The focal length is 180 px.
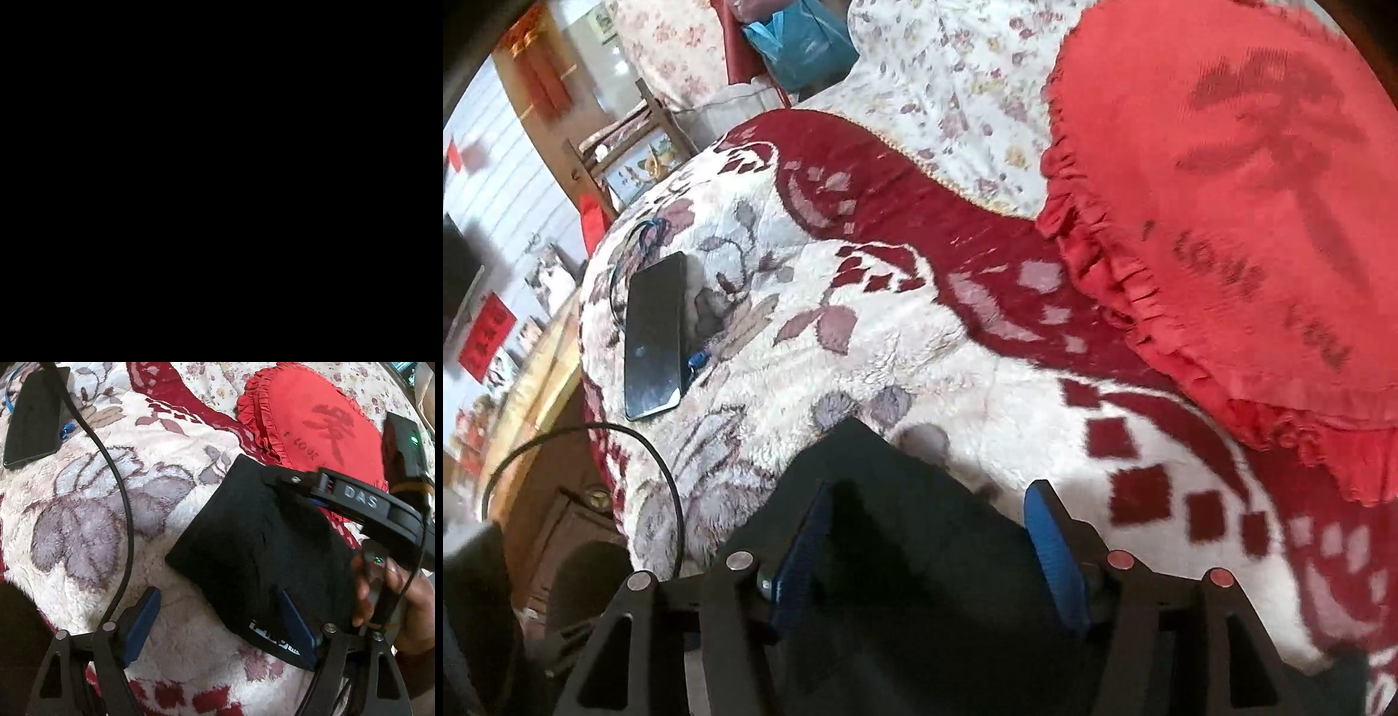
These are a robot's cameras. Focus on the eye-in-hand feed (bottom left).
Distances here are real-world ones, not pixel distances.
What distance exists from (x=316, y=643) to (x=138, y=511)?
0.442 feet

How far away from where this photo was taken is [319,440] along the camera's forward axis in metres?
0.272

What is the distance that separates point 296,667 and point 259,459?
283mm

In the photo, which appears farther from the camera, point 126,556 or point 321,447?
point 321,447

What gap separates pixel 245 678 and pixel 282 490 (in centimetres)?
17.3

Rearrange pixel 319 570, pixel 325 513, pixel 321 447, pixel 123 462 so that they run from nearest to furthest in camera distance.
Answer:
1. pixel 123 462
2. pixel 319 570
3. pixel 321 447
4. pixel 325 513

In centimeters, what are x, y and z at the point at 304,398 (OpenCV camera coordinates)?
(16.9, -28.0, 25.2)

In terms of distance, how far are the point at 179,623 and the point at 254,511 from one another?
10.5cm

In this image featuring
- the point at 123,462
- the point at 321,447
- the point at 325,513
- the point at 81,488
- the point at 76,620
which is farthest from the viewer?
the point at 325,513

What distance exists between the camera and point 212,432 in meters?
0.233

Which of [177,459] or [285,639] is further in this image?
[177,459]

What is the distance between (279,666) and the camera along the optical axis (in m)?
0.131

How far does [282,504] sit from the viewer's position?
16.5 cm

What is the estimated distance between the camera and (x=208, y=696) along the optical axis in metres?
0.100

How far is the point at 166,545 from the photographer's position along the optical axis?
0.133 metres

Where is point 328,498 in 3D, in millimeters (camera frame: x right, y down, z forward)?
(70, -26, 99)

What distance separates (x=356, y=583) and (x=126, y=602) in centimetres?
18.3

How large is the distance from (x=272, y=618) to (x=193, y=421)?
11.42 inches

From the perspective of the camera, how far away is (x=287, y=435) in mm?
285

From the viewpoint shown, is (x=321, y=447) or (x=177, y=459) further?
(x=321, y=447)

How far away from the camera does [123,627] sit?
6.9 cm

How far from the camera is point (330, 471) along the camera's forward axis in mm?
95

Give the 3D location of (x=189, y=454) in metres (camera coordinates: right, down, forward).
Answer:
(-0.028, -0.085, 0.170)
